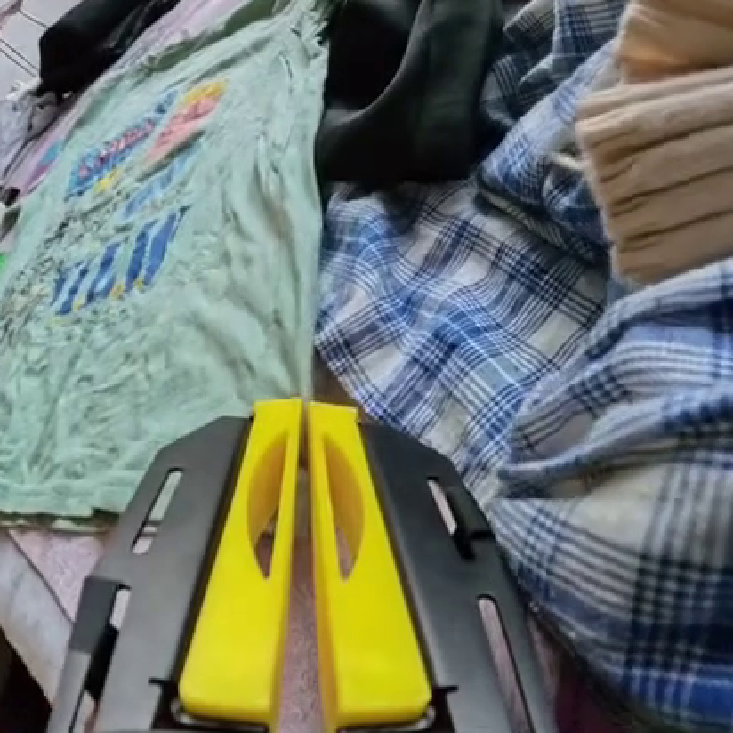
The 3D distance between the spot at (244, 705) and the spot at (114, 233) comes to 23.6 in.
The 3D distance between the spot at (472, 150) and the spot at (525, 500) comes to 9.3 in.
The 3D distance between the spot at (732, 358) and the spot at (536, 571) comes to 2.6 in.
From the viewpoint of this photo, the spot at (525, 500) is 5.1 in away.
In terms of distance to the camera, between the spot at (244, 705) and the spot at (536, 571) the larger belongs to the spot at (536, 571).
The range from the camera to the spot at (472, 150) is 11.5 in.
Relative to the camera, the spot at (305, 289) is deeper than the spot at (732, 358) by 8.6 in.
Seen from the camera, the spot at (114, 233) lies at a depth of 21.2 in.
